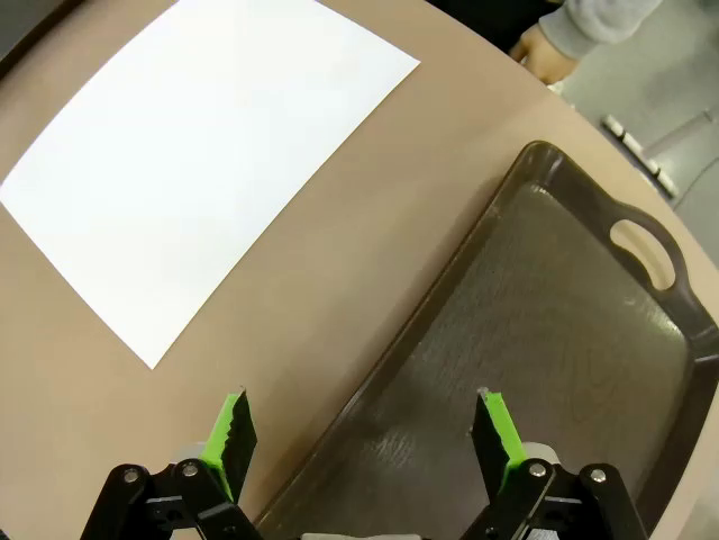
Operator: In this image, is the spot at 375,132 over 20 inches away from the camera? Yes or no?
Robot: no
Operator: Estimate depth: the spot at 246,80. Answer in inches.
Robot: 10.7 inches
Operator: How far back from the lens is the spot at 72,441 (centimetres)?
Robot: 21.0 centimetres
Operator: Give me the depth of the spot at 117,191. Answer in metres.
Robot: 0.243 metres
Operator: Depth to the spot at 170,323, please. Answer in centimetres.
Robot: 23.6 centimetres
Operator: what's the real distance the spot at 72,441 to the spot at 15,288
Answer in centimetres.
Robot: 11.9 centimetres
